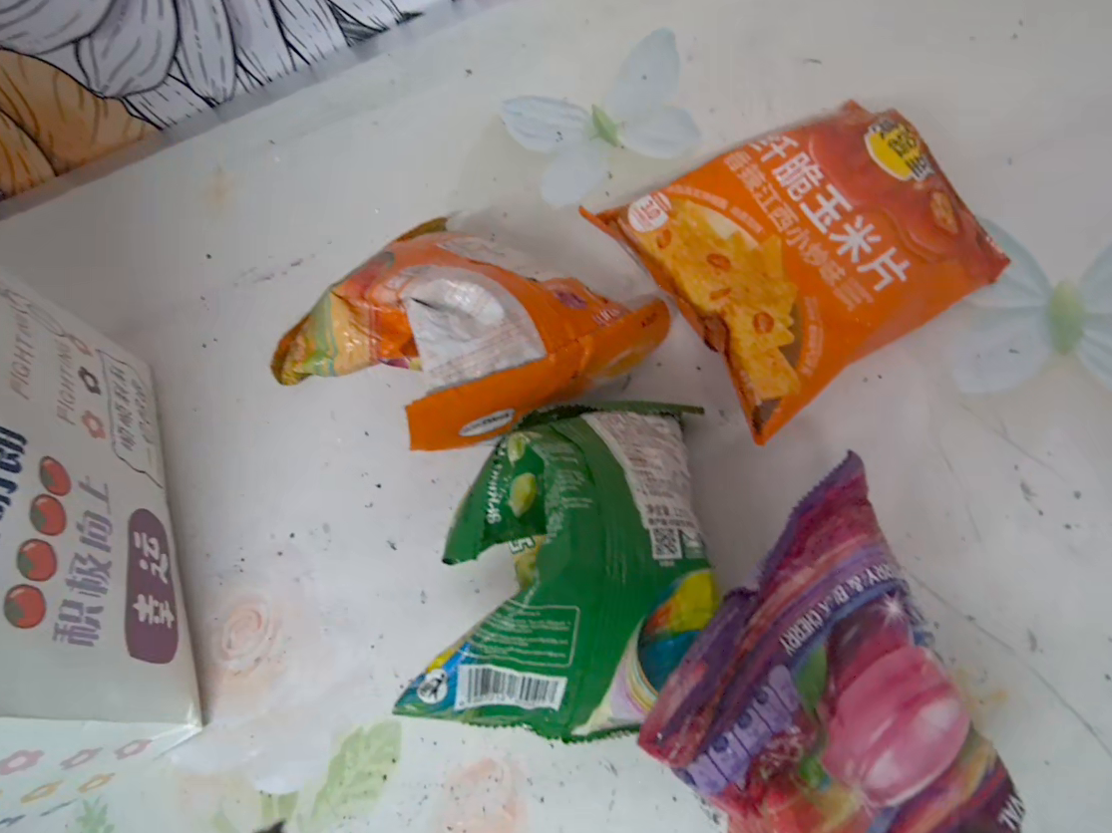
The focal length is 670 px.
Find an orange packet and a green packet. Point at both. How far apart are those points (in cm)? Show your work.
Orange packet: pixel (809, 244), depth: about 27.7 cm
Green packet: pixel (562, 664), depth: about 22.0 cm
Difference across the image: about 17.7 cm
Depth difference = 27.7 - 22.0 = 5.7 cm
Straight-line distance = sqrt(difference across the image^2 + depth difference^2) = sqrt(17.7^2 + 5.7^2) = 18.6 cm
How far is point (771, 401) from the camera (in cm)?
25.5
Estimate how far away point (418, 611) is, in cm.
31.2
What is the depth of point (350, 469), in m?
0.34
